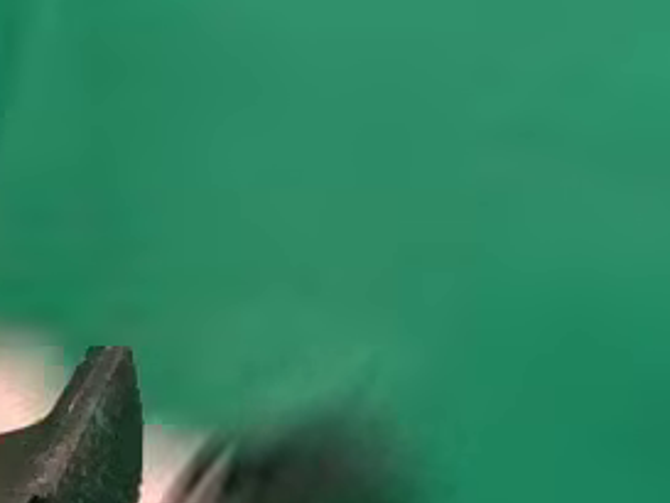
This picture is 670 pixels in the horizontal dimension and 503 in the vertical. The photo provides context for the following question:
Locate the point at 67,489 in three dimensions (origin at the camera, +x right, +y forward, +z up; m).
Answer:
(-0.031, 0.125, -0.028)

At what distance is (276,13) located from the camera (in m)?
0.343

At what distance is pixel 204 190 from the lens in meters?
0.340

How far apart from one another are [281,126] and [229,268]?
1.85 inches

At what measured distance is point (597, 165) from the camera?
12.50 inches

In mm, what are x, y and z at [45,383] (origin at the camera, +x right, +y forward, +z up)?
(-90, 342, -42)

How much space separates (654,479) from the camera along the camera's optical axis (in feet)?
0.993

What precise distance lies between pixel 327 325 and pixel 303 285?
1.4cm

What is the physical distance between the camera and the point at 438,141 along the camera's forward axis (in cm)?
32.8

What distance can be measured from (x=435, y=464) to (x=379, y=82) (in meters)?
0.118

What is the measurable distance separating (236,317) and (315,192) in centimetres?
4.6

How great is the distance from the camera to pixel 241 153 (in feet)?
1.113

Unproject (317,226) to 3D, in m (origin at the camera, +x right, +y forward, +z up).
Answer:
(-0.005, 0.331, 0.007)

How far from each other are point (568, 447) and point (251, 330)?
0.102m

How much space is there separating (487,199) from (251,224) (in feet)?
0.240

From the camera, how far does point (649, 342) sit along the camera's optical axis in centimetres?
30.8

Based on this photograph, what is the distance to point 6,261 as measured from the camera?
0.350 meters

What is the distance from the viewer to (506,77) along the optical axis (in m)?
0.326
